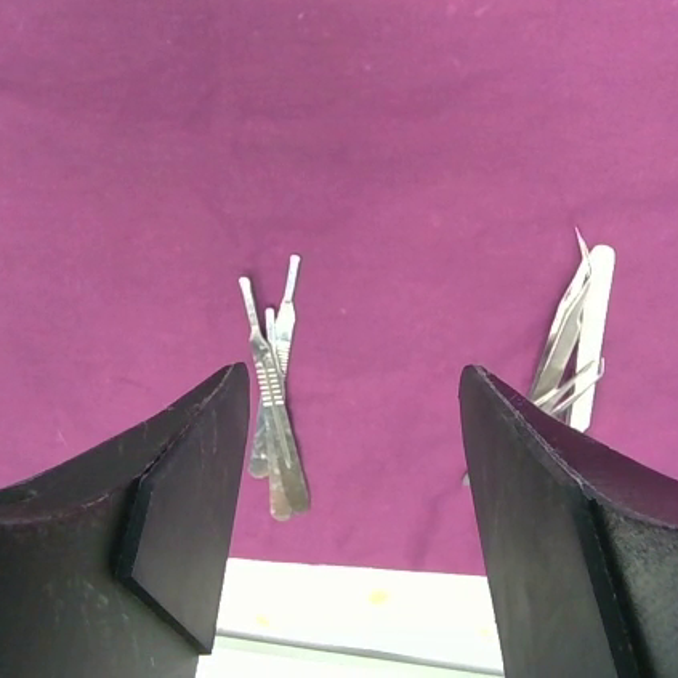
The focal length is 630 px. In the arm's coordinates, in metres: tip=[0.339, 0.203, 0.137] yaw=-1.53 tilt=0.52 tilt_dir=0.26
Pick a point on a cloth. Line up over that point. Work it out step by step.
Cloth: at (101, 113)
Where the gripper would land: (392, 239)
Offset right in the picture ≈ -0.119 m
Offset up in the picture ≈ 0.050 m
Picture right, in the arm's axes = (cos(yaw), sin(yaw)) = (cos(-1.53), sin(-1.53)) = (0.041, -0.999)
Picture up, in the arm's axes = (-sin(yaw), cos(yaw)) = (0.999, 0.041)
Move = offset right * picture right + offset up * picture up = -0.119 * (0.041, -0.999) + 0.050 * (0.999, 0.041) = (0.045, 0.121) m
Target = tip + move = (0.339, 0.203) + (0.045, 0.121) = (0.384, 0.324) m
Length of the move = sqrt(0.045^2 + 0.121^2) = 0.129 m
Already lined up (within 0.02 m)? 0.129 >= 0.02, so no
